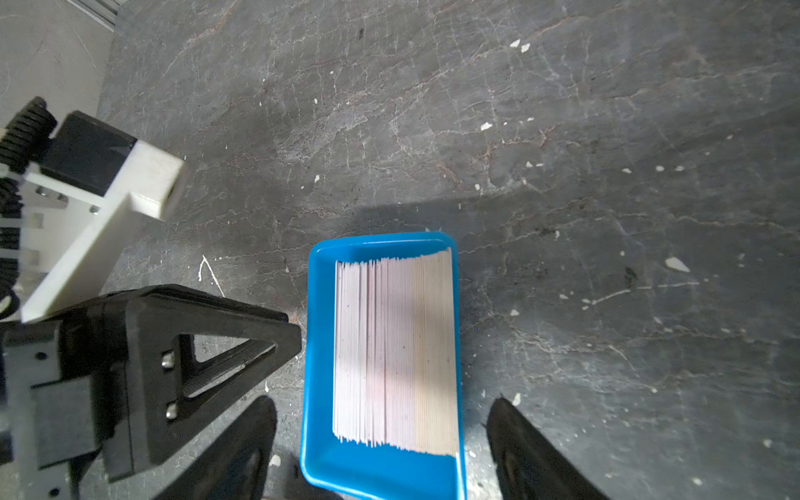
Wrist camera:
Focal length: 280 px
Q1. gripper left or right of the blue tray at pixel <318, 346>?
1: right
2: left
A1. 1: right

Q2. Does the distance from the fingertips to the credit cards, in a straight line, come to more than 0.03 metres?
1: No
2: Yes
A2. 2: Yes

